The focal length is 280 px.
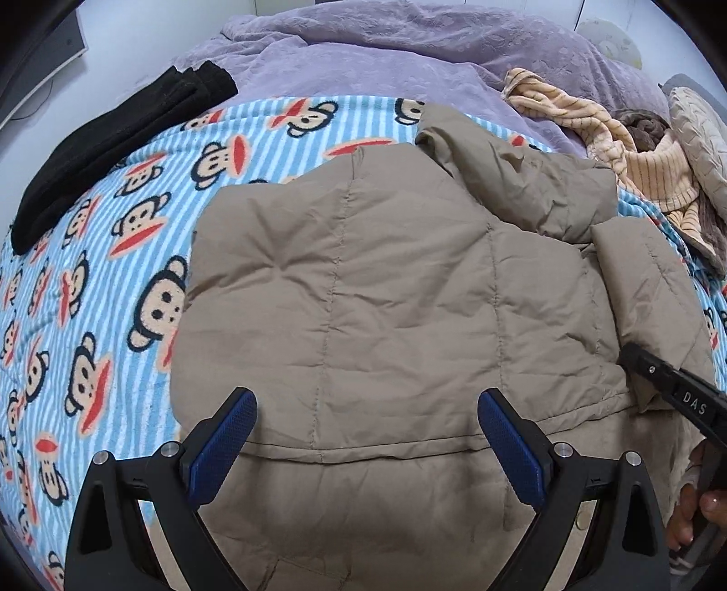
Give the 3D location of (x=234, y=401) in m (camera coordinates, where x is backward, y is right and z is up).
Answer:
(-0.097, -0.051, -0.041)

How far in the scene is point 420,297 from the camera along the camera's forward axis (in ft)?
0.513

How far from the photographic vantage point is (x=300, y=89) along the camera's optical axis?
0.327 metres

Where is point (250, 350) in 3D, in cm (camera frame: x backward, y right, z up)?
(-13.4, -5.8, -2.8)

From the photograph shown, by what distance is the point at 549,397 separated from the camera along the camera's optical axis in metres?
0.128

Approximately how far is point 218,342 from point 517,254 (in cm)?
19.7

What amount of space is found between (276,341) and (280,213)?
0.256 feet

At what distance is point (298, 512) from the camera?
0.107 m

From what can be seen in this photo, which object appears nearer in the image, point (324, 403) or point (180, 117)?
point (324, 403)

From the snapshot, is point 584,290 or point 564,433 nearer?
point 564,433

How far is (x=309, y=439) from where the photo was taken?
12.0 cm

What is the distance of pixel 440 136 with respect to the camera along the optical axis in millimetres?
209

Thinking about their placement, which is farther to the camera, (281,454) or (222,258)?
(222,258)

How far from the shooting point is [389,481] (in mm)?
118

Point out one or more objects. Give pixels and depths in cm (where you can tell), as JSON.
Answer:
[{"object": "long folded black garment", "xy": [104, 150]}, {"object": "large taupe quilted puffer jacket", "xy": [364, 291], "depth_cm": 15.5}, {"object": "rumpled lavender duvet", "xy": [409, 54]}]

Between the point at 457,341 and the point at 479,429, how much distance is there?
0.051 m

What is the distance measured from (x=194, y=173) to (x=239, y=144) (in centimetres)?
6.1

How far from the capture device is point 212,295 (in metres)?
0.145
